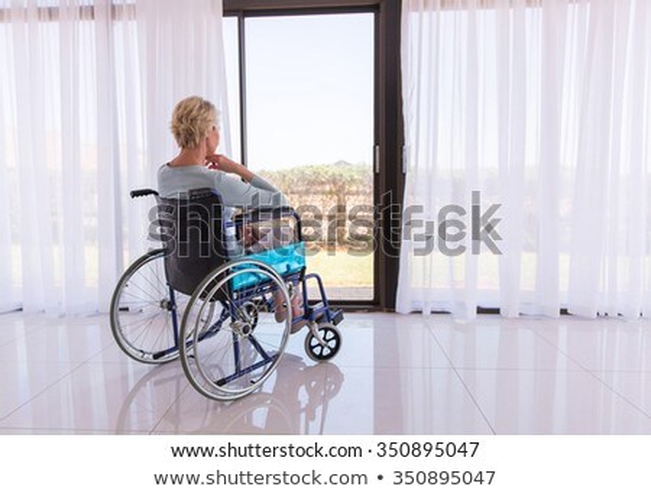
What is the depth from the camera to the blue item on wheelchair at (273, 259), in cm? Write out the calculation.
Edge pixels: (233, 279), (305, 256)
Actual size parallel to the image plane: about 35.6 cm
Apparent size = sqrt((305 - 233)^2 + (279 - 256)^2) = 76 px
Focal length: about 500 px
Distance from the camera = focal length * actual size / apparent size = 500 * 35.6 / 76 = 234.2 cm
